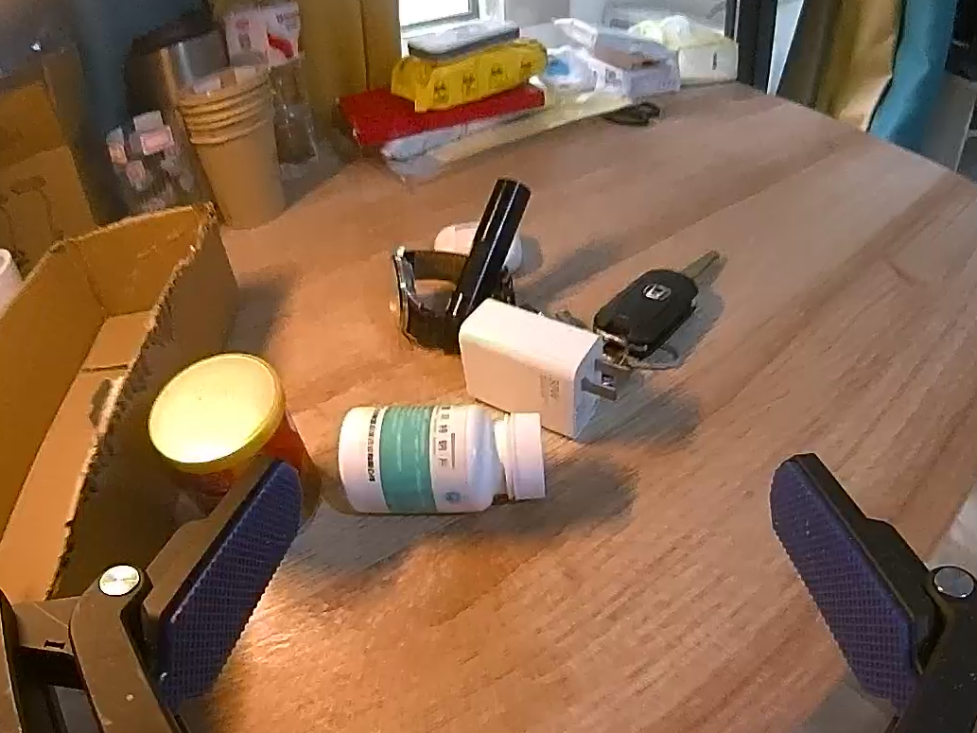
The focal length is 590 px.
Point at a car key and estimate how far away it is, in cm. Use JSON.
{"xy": [649, 305], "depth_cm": 29.7}
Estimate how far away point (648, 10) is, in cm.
233.9
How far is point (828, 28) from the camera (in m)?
0.949
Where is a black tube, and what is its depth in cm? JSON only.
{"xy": [493, 248], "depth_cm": 30.5}
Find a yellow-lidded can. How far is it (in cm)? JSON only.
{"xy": [218, 413], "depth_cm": 18.6}
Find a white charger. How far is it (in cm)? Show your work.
Pixel: (535, 366)
Edge pixels: (460, 333), (611, 399)
Apparent size = sqrt((611 - 460)**2 + (399 - 333)**2) = 165 px
Actual size ~ 6.9 cm
Depth = focal length * actual size / apparent size = 590 * 6.9 / 165 = 24.7 cm
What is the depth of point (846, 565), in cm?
7.5
